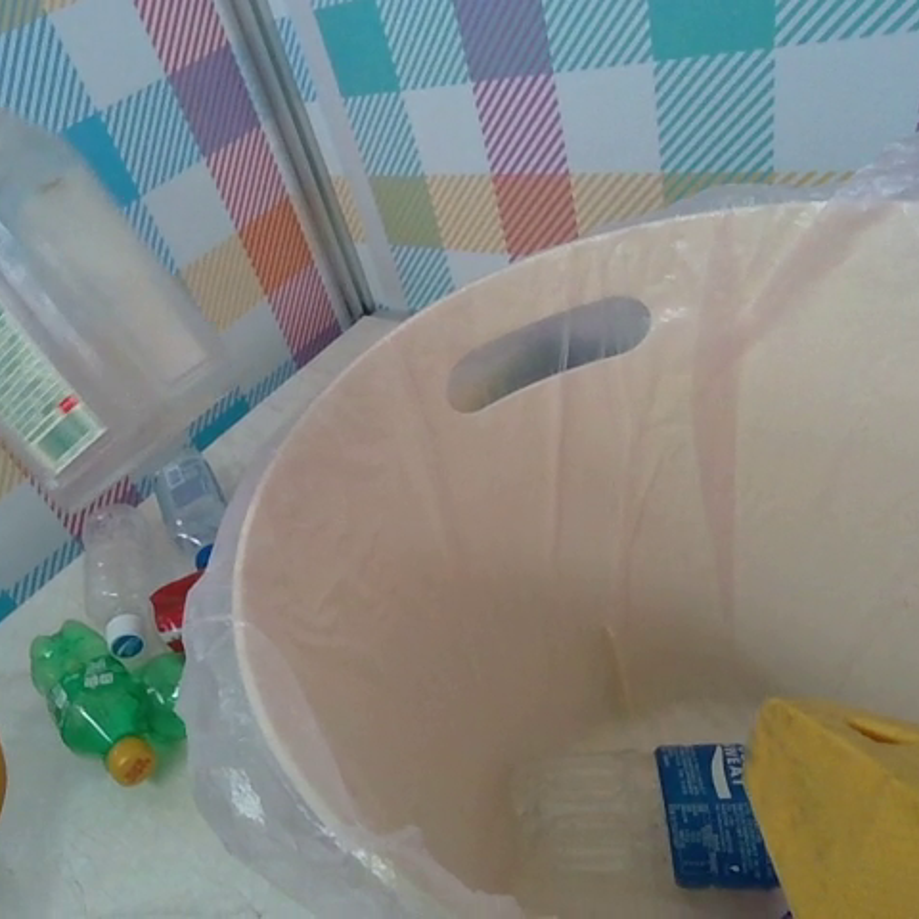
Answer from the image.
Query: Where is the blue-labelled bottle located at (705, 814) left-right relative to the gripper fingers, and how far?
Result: Around 6.1 in right.
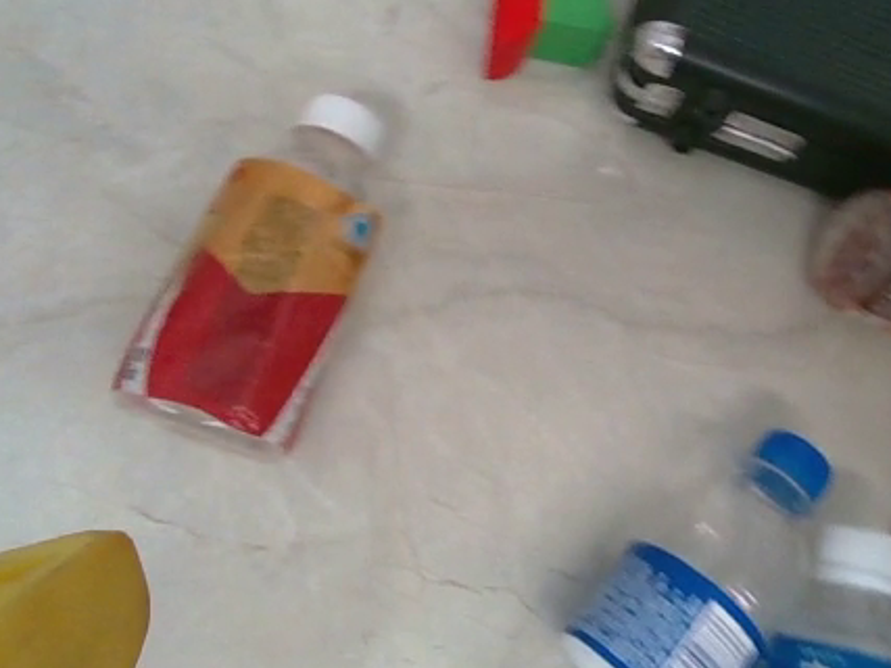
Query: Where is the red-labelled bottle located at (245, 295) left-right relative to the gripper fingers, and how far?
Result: Around 3.8 in left.
